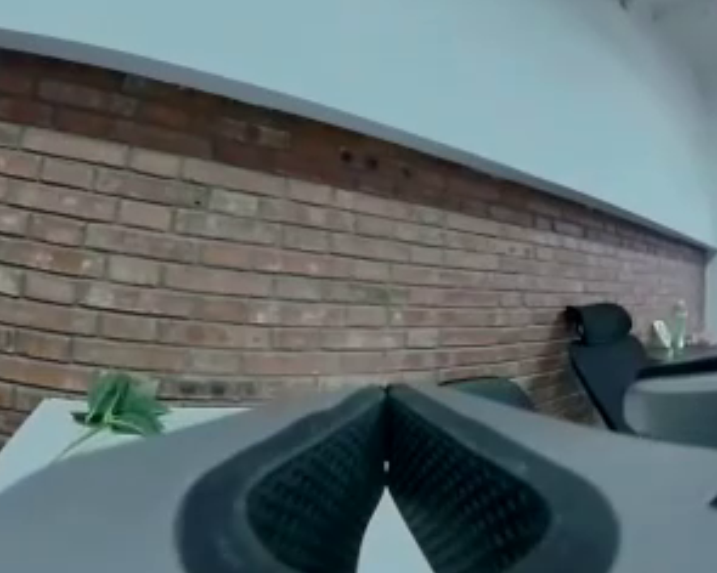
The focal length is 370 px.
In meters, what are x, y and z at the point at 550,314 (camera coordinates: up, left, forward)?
(-0.123, -0.704, 1.272)

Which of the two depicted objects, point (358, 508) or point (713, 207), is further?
point (713, 207)

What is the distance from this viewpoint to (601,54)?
4.148 ft

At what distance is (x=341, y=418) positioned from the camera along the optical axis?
0.098 m

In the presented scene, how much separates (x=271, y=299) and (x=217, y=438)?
0.756m

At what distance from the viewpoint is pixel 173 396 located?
2.435 ft

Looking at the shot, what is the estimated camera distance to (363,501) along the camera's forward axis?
4.26 inches

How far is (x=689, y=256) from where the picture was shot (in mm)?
2076

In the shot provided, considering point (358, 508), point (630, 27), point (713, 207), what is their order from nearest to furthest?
point (358, 508) → point (630, 27) → point (713, 207)

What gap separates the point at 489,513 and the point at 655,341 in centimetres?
228.8

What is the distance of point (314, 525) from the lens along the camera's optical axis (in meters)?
0.088

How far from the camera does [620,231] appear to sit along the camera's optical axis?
1531 millimetres

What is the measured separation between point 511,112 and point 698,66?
3096 millimetres

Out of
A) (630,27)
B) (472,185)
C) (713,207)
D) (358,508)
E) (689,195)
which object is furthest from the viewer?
(713,207)

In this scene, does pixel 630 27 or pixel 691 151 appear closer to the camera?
pixel 630 27

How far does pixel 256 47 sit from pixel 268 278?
19.61 inches

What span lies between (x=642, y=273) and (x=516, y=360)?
113.2 cm

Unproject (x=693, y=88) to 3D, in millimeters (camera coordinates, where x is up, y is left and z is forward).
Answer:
(1510, -2799, 2049)

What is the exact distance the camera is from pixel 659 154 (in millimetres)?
1539

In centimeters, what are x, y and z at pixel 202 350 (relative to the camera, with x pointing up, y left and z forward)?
(-14.3, 32.9, 76.5)

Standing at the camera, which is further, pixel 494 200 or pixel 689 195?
pixel 689 195

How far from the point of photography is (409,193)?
3.192 ft

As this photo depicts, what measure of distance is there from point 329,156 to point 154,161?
15.99 inches
